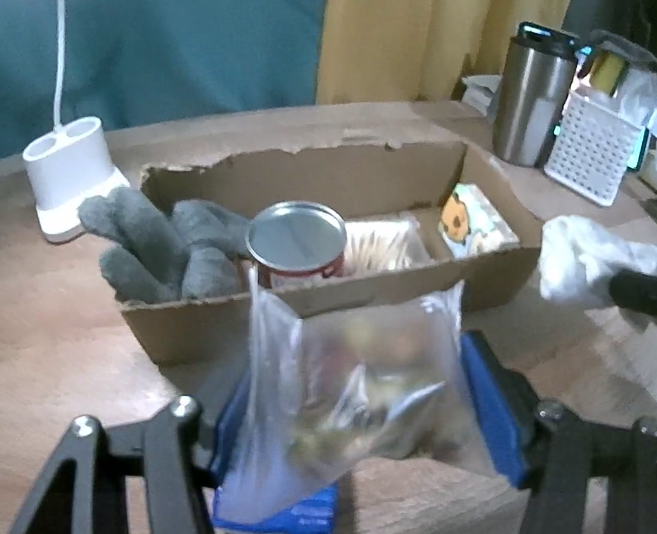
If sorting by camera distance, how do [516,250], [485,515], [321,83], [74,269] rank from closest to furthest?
[485,515]
[516,250]
[74,269]
[321,83]

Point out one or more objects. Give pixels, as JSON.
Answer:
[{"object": "clear plastic bag", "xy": [360, 390]}]

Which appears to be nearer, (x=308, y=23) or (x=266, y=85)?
(x=308, y=23)

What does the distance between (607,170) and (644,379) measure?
24.8 centimetres

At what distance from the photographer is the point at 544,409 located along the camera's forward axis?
70 millimetres

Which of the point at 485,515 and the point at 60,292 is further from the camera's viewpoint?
the point at 60,292

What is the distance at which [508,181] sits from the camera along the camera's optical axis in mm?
238

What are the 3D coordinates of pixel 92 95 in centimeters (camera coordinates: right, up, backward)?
(-33.4, 22.6, -37.8)

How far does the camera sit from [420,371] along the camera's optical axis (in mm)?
91

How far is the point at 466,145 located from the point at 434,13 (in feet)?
1.00

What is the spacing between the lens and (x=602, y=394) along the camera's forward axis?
0.19 m

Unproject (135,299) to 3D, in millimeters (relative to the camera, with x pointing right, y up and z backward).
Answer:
(-99, -18, -166)

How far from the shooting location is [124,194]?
0.18 meters

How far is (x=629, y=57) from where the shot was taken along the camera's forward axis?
0.770 feet

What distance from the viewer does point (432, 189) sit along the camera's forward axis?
30.0cm

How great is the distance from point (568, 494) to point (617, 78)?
0.44 meters

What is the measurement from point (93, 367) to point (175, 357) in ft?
0.22

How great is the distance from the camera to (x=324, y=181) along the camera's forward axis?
0.27 metres
